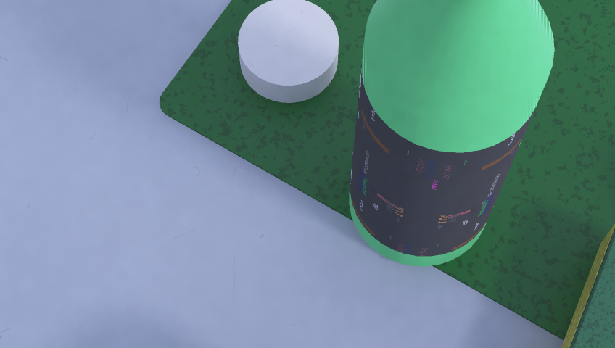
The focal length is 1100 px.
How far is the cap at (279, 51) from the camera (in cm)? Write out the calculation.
Actual span ≈ 5.0 cm
Edges: (238, 51), (338, 51)
Span in the image = 338 - 238 = 100 px
Distance = focal length · actual span / span in the image = 1100 · 5.0 / 100 = 55.0 cm
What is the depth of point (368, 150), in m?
0.451
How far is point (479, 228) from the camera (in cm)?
51.4
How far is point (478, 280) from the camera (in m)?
0.529
